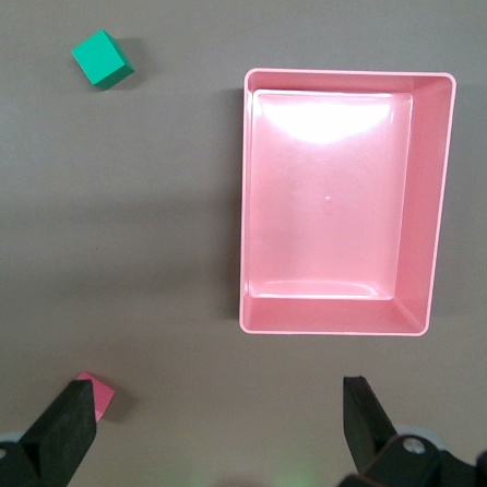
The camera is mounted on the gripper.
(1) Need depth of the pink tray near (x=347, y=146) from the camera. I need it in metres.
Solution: 0.585 m
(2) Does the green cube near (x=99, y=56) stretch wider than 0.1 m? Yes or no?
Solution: no
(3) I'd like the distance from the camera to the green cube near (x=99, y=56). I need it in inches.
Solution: 20.2 in
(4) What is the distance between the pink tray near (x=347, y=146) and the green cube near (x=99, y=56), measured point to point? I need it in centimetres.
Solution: 34.2 cm
